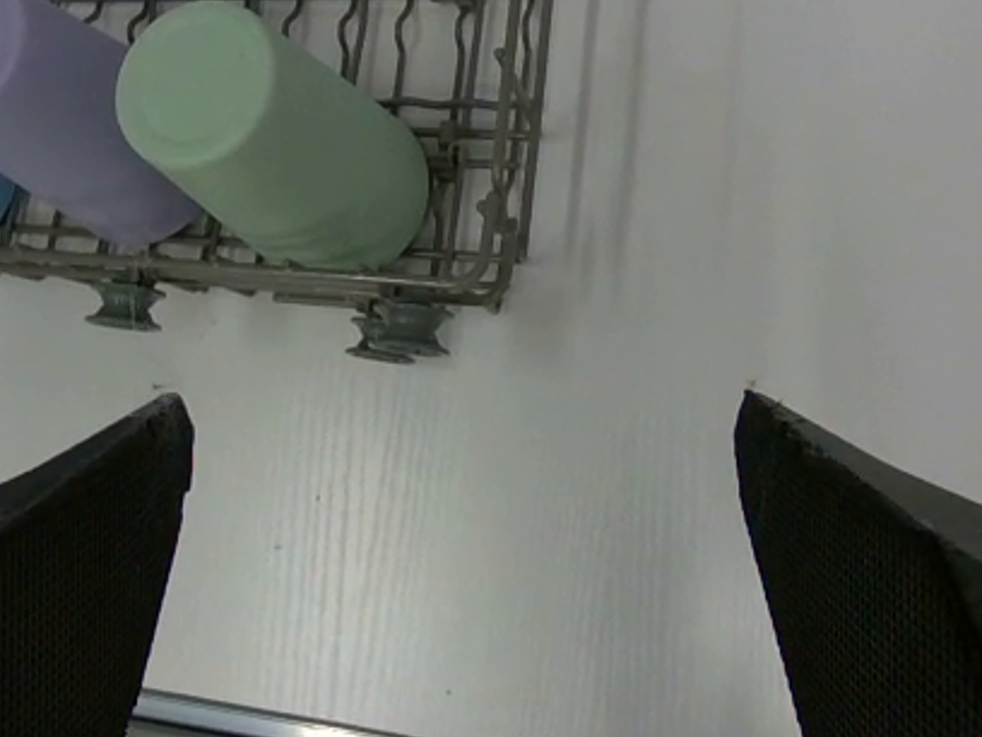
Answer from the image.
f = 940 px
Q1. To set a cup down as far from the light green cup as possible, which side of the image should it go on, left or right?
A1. right

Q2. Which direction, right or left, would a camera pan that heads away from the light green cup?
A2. right

